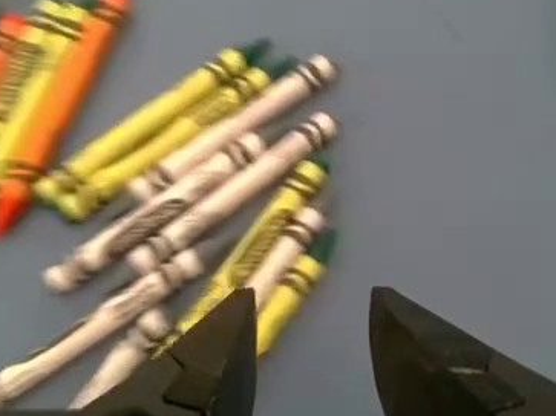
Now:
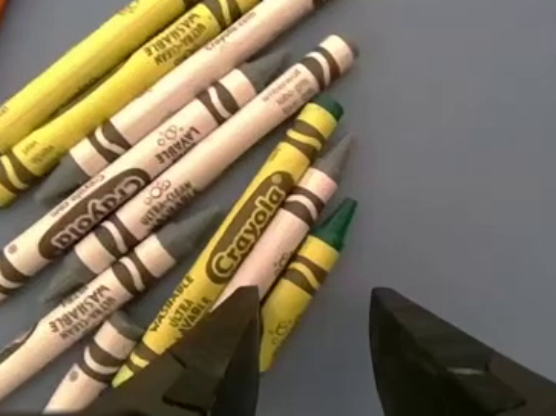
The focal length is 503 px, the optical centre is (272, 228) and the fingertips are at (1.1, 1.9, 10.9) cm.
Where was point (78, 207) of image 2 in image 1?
[132, 223]
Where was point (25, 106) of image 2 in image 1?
[101, 149]
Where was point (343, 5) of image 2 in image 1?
[332, 93]
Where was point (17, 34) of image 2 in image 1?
[99, 103]
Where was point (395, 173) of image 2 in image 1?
[368, 214]
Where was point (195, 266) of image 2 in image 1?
[218, 274]
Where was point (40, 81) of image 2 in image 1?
[112, 133]
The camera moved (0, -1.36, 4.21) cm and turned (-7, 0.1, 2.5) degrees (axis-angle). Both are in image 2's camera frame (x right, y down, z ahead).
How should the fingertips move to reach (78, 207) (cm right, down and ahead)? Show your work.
Same point in image 1: (132, 223)
Lens distortion: small
Corrected for the turn = (132, 223) rotated by (7, -0.1, -2.5) degrees = (128, 167)
Shift in x = 128 − 78 = 50 px
Pixels from centre = 128 − 272 = -144 px
Depth = (focal length × move right − pixels from centre × move ahead) / shift = (503 × 0 − (-144) × 4.21) / 50 = (0 − (-606.24)) / 50 = 606.24 / 50 = 12.1 cm
Right of the camera = (x − centre x) × depth / focal length = (78 − 272) × 12.1 / 503 = -4.7 cm
Down from the camera = (y − centre y) × depth / focal length = (207 − 228) × 12.1 / 503 = -0.5 cm
From the fingertips = (right, down, depth) − fingertips = (-4.7, -0.5, 12.1) − (1.1, 1.9, 10.9) = (-5.8, -2.4, 1.2) cm
Between the fingers? no
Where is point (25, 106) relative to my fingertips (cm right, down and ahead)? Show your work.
Same point in image 1: (101, 149)
Lens distortion: small
Corrected for the turn = (101, 149) rotated by (7, -0.1, -2.5) degrees = (91, 92)
Shift in x = 91 − 25 = 66 px
Pixels from centre = 91 − 272 = -181 px
Depth = (focal length × move right − pixels from centre × move ahead) / shift = (503 × 0 − (-181) × 4.21) / 66 = (0 − (-762.01)) / 66 = 762.01 / 66 = 11.5 cm
Right of the camera = (x − centre x) × depth / focal length = (25 − 272) × 11.5 / 503 = -5.6 cm
Down from the camera = (y − centre y) × depth / focal length = (106 − 228) × 11.5 / 503 = -2.8 cm
From the fingertips = (right, down, depth) − fingertips = (-5.6, -2.8, 11.5) − (1.1, 1.9, 10.9) = (-6.7, -4.7, 0.6) cm
Between the fingers? no
